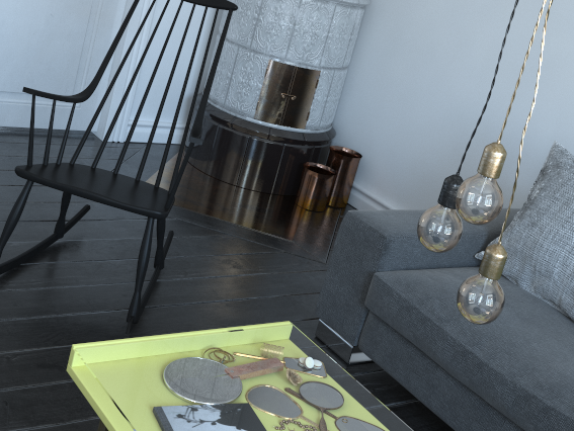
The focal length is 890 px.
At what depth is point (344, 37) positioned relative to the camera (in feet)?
14.3

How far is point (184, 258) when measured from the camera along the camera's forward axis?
3.52 m

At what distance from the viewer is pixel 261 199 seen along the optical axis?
4393 mm

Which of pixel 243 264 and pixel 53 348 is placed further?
pixel 243 264

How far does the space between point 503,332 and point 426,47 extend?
6.40ft

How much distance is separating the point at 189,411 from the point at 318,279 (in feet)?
25.6

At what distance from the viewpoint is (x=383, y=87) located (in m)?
4.51

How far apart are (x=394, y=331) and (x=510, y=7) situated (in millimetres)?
1750

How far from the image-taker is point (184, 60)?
185 inches

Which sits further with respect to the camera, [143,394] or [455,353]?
[143,394]

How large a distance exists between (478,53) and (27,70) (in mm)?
2150

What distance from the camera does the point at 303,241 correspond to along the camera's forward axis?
402 centimetres

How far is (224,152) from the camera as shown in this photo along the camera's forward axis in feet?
14.6

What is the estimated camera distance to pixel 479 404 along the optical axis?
262 centimetres

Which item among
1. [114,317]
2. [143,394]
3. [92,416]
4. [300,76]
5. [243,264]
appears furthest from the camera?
[143,394]

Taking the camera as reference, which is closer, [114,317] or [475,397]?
[475,397]

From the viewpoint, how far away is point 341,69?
4.48m

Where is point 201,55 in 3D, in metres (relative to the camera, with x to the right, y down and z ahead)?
(-0.46, -0.87, 4.75)

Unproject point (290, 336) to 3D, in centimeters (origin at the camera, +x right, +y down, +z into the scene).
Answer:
(4, 165, 1267)

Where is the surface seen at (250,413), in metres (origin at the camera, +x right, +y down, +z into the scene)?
(-0.45, 2.42, 11.45)

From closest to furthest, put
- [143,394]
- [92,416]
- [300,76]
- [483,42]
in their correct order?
1. [92,416]
2. [483,42]
3. [300,76]
4. [143,394]

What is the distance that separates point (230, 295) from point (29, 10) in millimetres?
1812

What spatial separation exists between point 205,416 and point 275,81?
24.8ft
